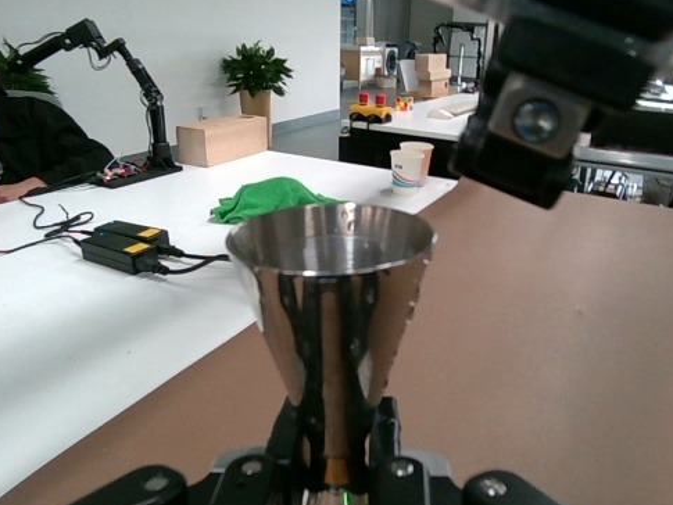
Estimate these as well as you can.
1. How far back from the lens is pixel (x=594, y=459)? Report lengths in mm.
418 millimeters
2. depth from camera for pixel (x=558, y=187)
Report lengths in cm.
17.9 centimeters
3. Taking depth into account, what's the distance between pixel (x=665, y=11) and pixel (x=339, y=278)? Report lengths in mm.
122 millimeters
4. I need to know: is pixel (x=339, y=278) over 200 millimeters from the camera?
No
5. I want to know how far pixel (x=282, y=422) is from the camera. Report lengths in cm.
14.7 centimeters
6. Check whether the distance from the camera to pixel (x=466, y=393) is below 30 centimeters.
No
